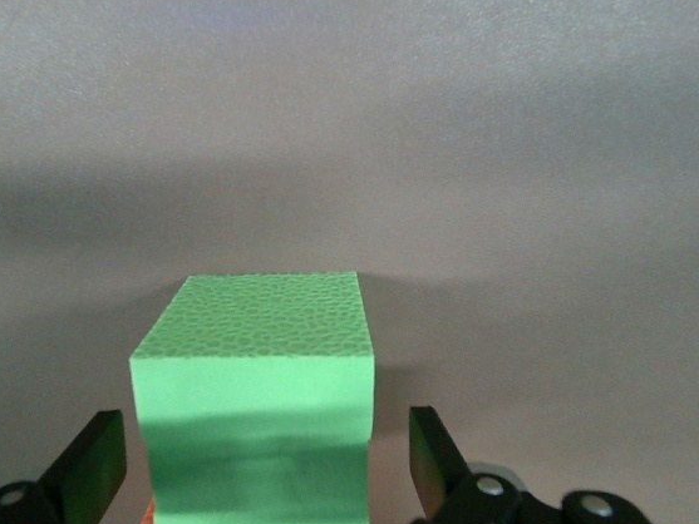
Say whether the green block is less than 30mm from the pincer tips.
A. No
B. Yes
A.
